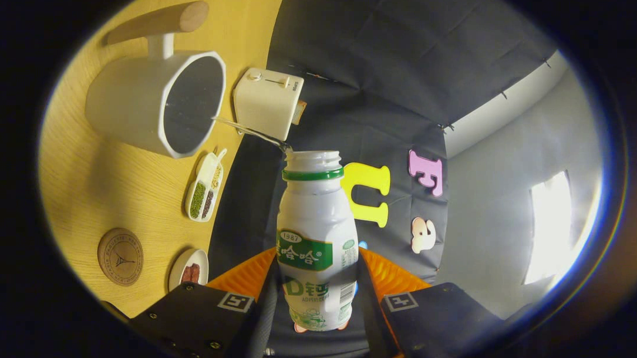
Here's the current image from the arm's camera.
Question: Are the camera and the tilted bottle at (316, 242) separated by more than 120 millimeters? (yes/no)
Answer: no

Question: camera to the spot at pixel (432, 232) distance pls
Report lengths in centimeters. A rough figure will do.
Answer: 83

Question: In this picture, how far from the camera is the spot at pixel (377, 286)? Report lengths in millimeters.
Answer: 85

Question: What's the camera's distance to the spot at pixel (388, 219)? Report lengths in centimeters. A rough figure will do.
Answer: 78

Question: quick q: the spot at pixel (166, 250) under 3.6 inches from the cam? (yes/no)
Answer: no

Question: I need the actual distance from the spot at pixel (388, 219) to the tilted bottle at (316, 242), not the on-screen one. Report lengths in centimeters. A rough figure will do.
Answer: 77

